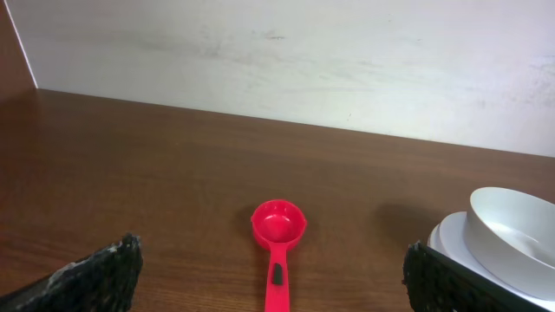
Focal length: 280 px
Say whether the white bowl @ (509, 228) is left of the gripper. no
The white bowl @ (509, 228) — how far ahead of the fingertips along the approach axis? Close to 7.1 inches.
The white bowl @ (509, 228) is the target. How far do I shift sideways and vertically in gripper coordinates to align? Move 10.4 inches right and 5.6 inches down.
